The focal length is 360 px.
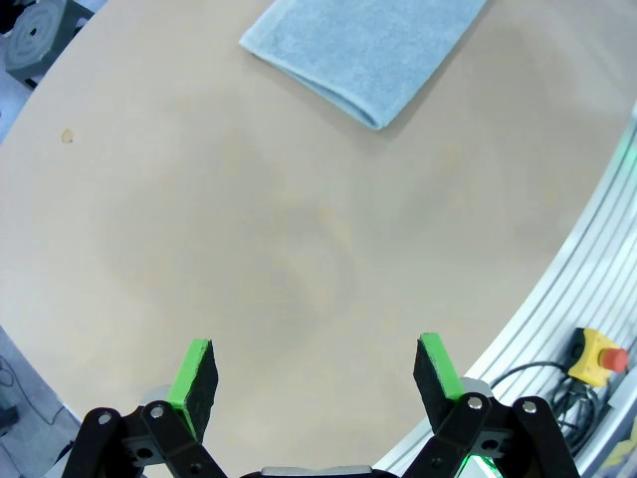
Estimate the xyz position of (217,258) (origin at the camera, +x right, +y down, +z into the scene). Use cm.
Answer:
(-9.4, 1.2, 33.0)

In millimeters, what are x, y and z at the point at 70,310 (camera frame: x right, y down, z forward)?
(-273, 72, 330)

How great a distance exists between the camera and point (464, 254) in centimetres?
33.3

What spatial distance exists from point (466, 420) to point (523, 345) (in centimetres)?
48.8

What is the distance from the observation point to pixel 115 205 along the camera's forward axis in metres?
0.326

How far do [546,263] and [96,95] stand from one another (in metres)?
0.523

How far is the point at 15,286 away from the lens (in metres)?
0.328

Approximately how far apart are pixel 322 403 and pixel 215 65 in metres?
0.355

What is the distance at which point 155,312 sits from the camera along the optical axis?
13.03 inches

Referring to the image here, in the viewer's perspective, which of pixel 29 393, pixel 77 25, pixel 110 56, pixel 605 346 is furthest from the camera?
pixel 29 393

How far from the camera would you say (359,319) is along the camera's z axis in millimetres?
334

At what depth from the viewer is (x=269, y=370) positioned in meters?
0.335

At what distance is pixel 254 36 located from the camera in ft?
1.053

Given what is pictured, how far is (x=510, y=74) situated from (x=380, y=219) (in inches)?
8.81

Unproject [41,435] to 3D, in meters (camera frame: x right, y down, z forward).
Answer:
(-1.361, 0.939, 1.218)

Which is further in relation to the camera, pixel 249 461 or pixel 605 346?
pixel 605 346

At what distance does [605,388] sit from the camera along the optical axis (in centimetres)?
48.3

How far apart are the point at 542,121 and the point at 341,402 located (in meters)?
0.369

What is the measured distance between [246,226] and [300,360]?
0.137m

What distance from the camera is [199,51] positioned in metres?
0.321

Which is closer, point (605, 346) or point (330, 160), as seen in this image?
point (330, 160)

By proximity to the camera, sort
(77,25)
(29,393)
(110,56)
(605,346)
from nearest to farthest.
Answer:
(110,56) < (605,346) < (77,25) < (29,393)

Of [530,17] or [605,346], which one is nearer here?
[530,17]
